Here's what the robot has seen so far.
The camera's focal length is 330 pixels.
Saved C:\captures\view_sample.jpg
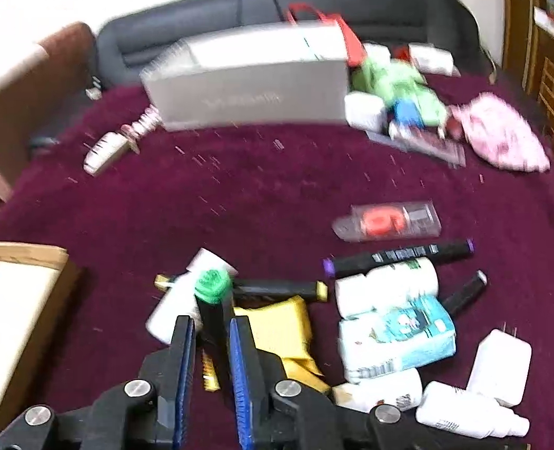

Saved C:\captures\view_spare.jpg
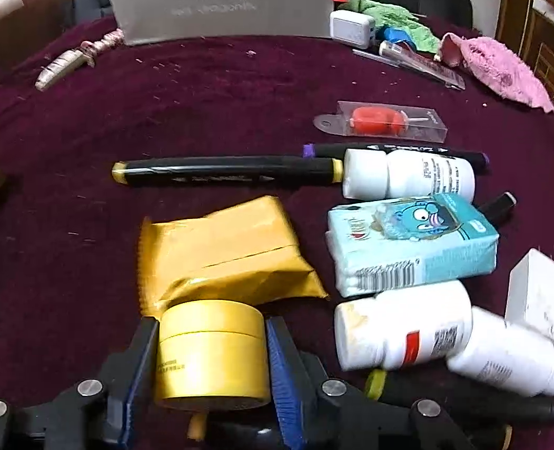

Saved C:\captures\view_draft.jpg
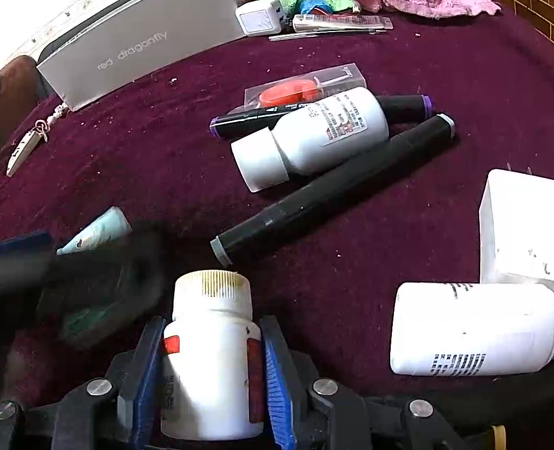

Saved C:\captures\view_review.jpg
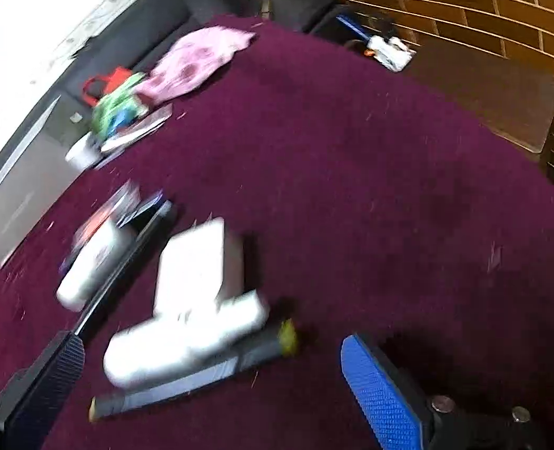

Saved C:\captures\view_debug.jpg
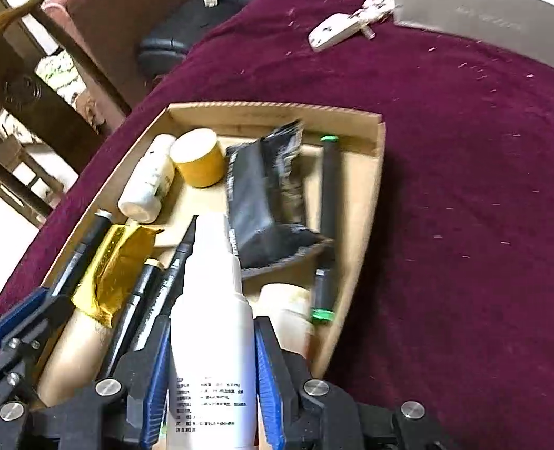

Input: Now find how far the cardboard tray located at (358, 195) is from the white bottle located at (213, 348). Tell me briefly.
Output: They're about 0.16 m apart.
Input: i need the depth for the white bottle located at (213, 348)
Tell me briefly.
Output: Roughly 0.09 m.
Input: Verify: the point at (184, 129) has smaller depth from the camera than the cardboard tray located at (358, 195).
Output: nope
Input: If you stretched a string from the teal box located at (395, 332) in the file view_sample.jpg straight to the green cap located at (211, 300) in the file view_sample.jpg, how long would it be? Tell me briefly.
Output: Roughly 0.14 m in a straight line.
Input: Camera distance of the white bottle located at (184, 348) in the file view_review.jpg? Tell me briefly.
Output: 0.15 m.
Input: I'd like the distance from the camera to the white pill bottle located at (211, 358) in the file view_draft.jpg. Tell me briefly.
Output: That's 0.09 m.
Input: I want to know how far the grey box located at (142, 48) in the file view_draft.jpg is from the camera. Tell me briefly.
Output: 0.33 m from the camera.
